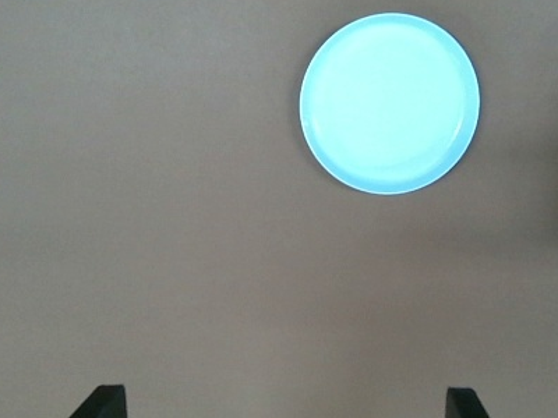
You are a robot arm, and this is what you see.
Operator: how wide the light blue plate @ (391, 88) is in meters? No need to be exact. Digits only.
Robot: 0.19
